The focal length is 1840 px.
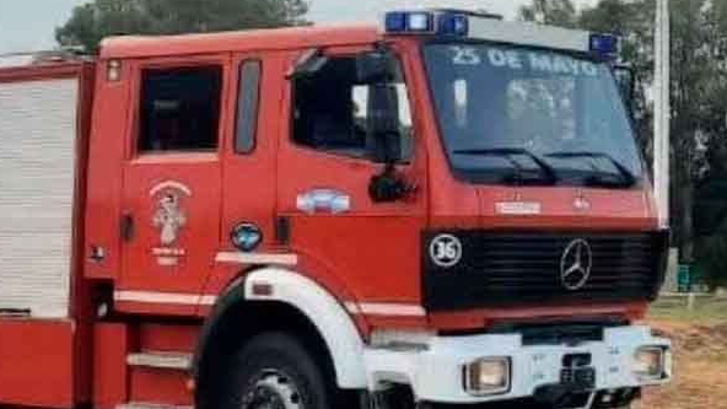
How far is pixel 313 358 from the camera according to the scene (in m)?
10.4

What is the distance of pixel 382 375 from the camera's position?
1006 centimetres

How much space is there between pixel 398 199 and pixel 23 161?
322 centimetres

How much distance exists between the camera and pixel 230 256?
1079 centimetres

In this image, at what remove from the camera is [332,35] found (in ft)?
34.1

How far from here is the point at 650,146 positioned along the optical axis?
37.7m

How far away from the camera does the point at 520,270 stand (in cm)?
1019

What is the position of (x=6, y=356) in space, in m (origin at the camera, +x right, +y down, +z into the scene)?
(-2.36, 1.01, 12.09)

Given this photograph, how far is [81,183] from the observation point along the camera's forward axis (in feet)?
38.3

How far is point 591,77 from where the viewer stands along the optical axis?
1107cm

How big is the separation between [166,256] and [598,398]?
2.72 meters

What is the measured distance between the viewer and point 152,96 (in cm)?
1135

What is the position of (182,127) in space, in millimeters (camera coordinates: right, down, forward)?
(-1102, -471, 11179)

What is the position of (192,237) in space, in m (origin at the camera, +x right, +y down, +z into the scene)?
(-1.03, 0.20, 11.01)

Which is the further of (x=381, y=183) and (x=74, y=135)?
(x=74, y=135)

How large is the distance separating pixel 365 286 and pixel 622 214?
1.66 meters

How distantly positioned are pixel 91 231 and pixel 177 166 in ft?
2.84

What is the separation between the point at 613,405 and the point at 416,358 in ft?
5.43

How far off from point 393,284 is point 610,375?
1.56 metres
